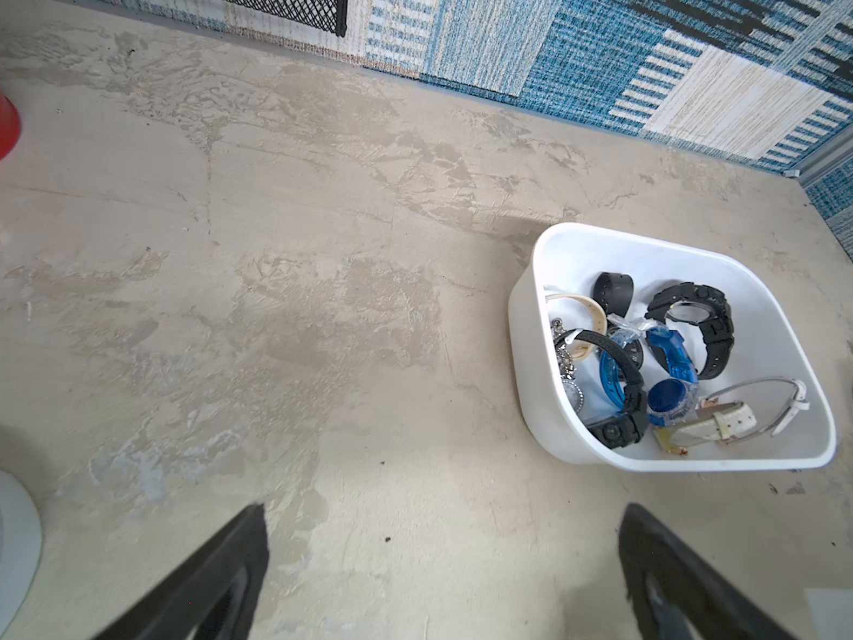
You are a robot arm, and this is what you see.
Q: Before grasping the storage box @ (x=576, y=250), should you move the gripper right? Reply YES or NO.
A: YES
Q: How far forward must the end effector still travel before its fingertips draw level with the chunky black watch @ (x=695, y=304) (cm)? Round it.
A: Depth-wise, along the approach, the chunky black watch @ (x=695, y=304) lies in front of the fingers by 23 cm.
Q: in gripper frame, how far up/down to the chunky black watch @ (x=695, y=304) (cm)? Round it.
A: For the arm to point straight at the chunky black watch @ (x=695, y=304), its up/down shift in the end effector's frame is 5 cm down.
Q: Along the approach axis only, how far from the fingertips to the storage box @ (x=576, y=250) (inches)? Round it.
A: In the pointing direction, the distance still to close between the jaws and the storage box @ (x=576, y=250) is 9 in.
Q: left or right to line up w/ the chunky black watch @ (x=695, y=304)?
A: With the gripper as reference, the chunky black watch @ (x=695, y=304) sits to the right.
